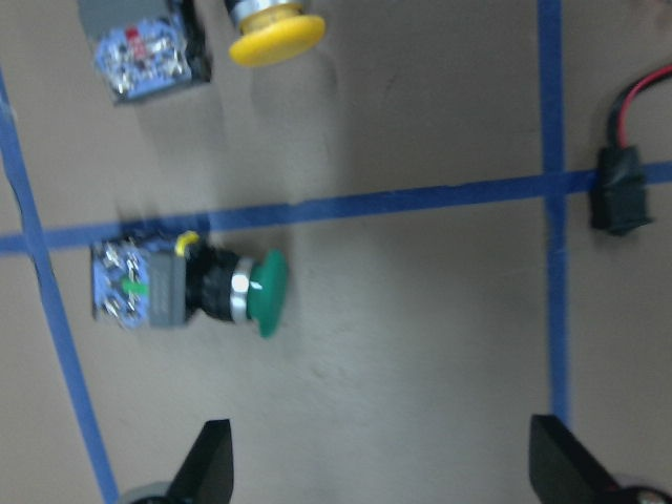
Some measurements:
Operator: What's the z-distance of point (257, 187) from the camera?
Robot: 21.6 centimetres
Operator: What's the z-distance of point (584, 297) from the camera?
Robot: 22.9 centimetres
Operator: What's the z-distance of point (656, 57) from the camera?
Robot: 20.3 centimetres
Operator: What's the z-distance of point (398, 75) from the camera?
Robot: 20.4 centimetres
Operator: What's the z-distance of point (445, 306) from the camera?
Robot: 23.0 centimetres
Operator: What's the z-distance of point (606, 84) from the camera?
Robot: 20.5 centimetres
